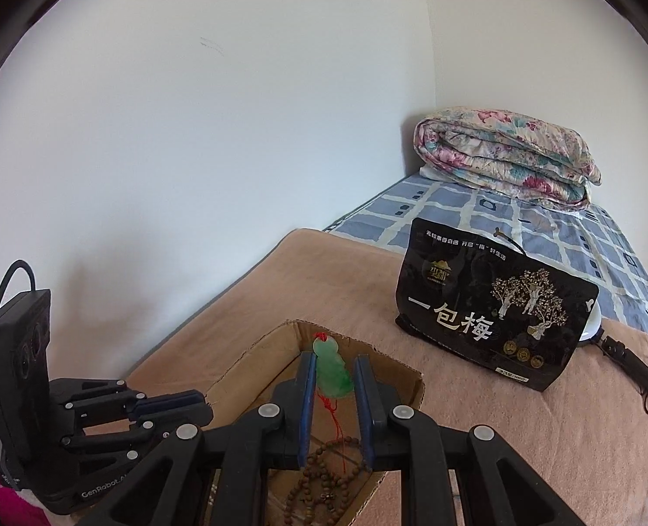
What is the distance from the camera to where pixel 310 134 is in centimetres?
54.3

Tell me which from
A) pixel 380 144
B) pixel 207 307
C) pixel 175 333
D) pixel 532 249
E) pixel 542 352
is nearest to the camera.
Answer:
pixel 542 352

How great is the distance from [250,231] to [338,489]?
43.5cm

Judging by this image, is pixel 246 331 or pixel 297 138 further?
pixel 297 138

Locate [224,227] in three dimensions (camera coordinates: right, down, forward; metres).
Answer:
(-0.171, -0.064, 0.440)

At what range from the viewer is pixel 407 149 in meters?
0.986

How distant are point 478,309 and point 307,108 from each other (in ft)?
1.651

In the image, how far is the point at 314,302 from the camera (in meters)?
0.412

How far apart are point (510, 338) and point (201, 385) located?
0.382 meters

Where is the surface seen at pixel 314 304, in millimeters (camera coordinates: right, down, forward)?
(-15, 63, 408)

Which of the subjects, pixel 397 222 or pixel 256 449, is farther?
pixel 397 222

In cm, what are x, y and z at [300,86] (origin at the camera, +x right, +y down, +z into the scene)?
(-5.1, -37.1, 47.0)

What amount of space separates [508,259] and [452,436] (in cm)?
23.4

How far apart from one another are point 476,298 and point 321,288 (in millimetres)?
248

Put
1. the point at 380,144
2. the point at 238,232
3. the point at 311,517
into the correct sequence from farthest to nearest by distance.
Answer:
the point at 380,144 > the point at 238,232 > the point at 311,517

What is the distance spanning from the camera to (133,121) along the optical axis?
25.5 cm

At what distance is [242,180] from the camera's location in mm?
443

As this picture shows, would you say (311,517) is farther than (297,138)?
No

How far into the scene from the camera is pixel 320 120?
1.816 ft

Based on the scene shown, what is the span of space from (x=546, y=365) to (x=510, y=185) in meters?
0.819

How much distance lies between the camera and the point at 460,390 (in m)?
0.255

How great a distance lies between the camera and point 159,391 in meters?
0.286

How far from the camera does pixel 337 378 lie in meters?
0.120
